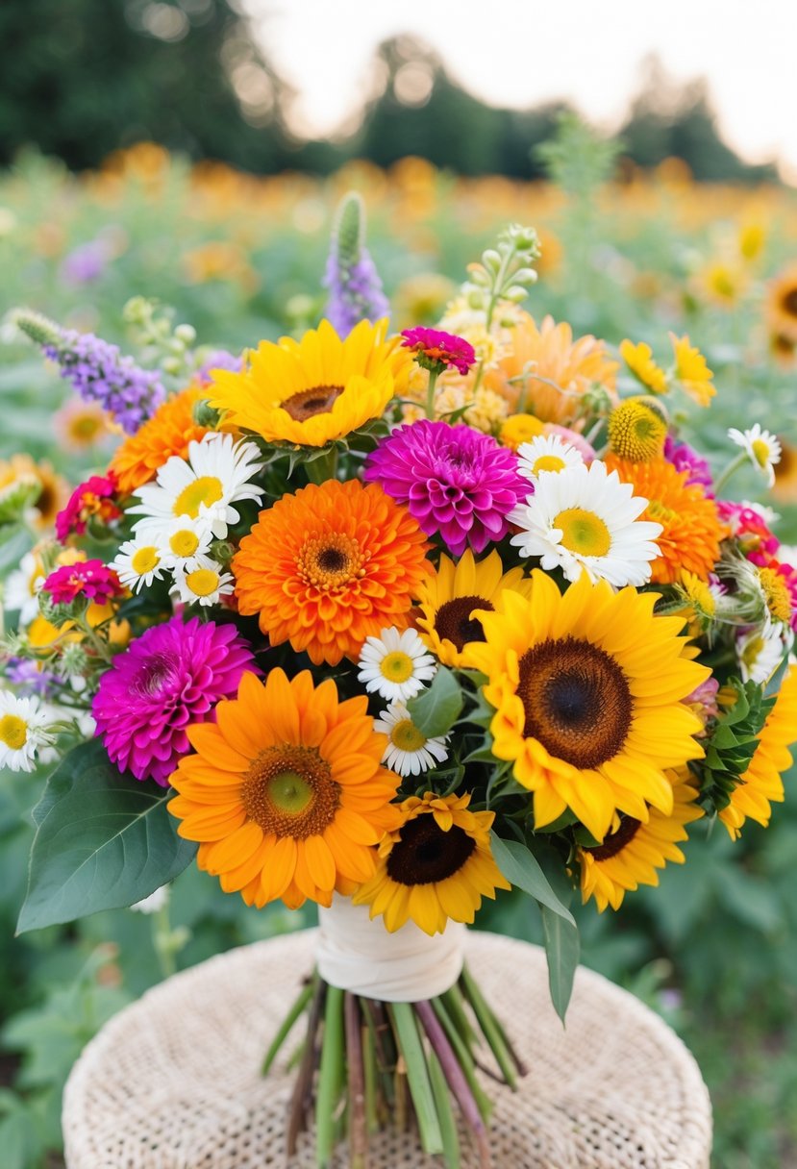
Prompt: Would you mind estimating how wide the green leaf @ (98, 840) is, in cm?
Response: 8.9 centimeters.

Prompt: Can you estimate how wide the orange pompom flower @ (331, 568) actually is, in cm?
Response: 8.9 centimeters.

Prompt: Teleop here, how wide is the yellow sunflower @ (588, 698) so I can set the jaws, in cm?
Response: 11.8 centimeters.

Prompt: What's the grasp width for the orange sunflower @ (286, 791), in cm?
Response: 10.2 centimeters.

